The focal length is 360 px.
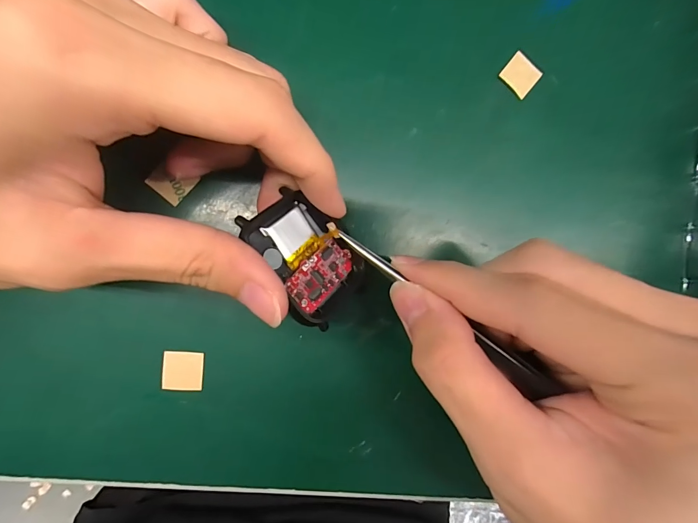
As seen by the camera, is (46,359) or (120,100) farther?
(46,359)

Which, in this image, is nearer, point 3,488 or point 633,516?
point 633,516

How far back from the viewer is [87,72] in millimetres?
75

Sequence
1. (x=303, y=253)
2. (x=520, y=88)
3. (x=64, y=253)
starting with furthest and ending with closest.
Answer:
(x=520, y=88), (x=303, y=253), (x=64, y=253)

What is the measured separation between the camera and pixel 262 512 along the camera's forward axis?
31.9 cm

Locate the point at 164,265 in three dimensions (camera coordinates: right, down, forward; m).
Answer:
(-0.053, 0.001, 0.104)

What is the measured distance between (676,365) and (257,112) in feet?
0.406

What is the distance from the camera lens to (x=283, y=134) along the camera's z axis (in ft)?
0.341

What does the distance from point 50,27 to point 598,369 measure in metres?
0.147

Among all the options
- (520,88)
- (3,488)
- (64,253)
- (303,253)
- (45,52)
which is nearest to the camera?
(45,52)

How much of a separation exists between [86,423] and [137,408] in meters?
0.019

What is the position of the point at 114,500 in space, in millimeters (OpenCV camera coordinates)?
(-210, 214, 324)

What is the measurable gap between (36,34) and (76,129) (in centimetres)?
1.8

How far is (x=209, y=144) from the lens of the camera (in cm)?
12.9

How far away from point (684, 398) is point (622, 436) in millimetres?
20

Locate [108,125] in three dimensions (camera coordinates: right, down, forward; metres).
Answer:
(-0.055, -0.031, 0.083)

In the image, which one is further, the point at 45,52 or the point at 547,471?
the point at 547,471

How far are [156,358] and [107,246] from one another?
0.215 feet

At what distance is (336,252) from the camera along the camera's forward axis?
5.56 inches

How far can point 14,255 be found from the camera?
3.57 inches

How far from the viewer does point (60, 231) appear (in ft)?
0.306

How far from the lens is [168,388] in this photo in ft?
0.477

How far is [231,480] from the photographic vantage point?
0.490ft
